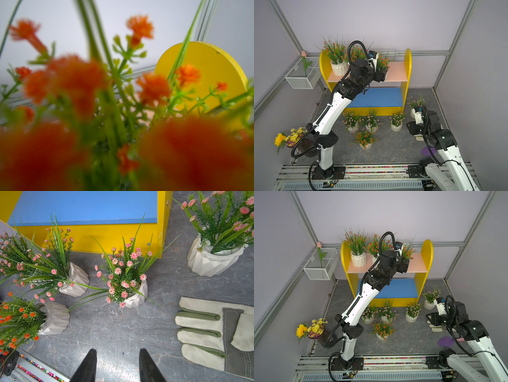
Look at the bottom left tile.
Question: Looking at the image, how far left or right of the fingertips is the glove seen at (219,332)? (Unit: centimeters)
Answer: 22.0 centimeters right to line up with the glove seen at (219,332).

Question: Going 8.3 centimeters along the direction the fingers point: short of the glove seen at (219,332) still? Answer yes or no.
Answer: Yes.

